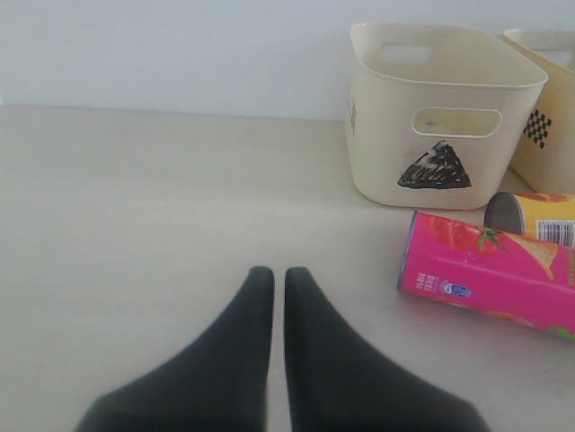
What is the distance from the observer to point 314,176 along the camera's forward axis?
20.94 inches

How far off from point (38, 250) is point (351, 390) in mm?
411

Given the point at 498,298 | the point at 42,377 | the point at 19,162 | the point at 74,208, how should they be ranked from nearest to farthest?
the point at 42,377
the point at 498,298
the point at 74,208
the point at 19,162

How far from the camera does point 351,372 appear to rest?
2.66 inches

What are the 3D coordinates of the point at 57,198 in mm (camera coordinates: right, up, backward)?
(-240, -3, -469)

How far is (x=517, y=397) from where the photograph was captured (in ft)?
0.986

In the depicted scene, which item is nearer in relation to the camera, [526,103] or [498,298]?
[498,298]

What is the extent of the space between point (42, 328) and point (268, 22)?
457mm

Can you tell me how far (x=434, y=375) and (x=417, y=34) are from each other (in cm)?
46.0

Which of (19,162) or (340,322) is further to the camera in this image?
(19,162)

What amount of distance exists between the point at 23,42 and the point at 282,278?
26.00 inches

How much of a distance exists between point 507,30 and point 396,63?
15.2 cm

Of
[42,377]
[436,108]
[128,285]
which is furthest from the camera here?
[436,108]

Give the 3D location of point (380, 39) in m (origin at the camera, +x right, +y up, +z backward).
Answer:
(0.129, 0.213, -0.606)

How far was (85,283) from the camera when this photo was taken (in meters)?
0.370

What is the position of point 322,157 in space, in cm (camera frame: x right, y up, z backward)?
(4.9, 4.9, -57.5)

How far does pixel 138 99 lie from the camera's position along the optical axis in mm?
659

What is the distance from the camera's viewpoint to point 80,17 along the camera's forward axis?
0.595 m

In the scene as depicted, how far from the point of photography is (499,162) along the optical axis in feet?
1.476

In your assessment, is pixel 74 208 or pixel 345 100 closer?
pixel 74 208

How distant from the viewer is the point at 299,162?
1.837ft

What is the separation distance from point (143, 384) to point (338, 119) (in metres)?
0.644

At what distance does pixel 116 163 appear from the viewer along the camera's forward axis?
1.756ft
